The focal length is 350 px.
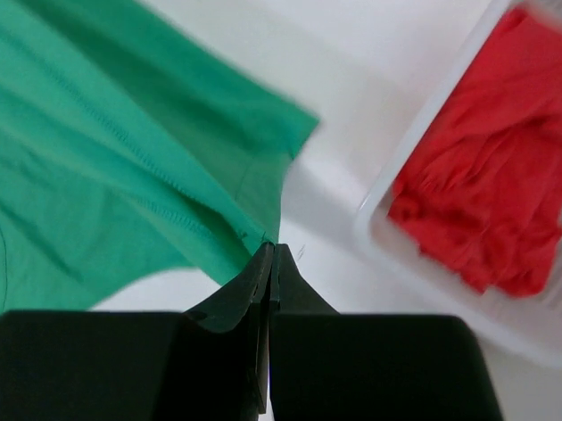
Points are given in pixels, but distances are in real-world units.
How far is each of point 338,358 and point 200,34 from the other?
1.299 ft

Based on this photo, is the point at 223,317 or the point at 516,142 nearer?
the point at 223,317

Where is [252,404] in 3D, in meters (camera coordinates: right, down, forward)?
(-0.006, 0.040, 0.073)

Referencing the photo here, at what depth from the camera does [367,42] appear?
368mm

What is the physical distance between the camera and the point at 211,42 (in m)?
0.364

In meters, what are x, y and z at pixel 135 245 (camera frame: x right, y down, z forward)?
(-0.166, 0.040, 0.400)

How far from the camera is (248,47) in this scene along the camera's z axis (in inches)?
14.42

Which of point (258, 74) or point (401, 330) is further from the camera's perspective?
point (258, 74)

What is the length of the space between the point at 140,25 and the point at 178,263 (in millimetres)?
258

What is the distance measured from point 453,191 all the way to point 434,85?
133 millimetres

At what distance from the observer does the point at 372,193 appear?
0.973ft

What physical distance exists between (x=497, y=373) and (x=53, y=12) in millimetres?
619

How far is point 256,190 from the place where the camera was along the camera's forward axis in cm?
37.9

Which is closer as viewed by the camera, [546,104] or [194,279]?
[546,104]

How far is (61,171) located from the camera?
38.5 centimetres

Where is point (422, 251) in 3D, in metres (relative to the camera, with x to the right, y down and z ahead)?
(0.137, 0.039, 0.335)

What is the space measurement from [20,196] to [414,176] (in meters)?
0.417

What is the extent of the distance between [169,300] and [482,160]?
37.0 cm

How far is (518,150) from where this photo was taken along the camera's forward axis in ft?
1.121

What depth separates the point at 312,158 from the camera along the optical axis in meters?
0.387

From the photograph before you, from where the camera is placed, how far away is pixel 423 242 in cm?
32.9

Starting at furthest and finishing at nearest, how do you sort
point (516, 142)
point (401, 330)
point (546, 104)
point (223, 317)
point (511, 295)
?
point (511, 295)
point (516, 142)
point (546, 104)
point (223, 317)
point (401, 330)

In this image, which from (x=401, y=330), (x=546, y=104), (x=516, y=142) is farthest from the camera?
(x=516, y=142)
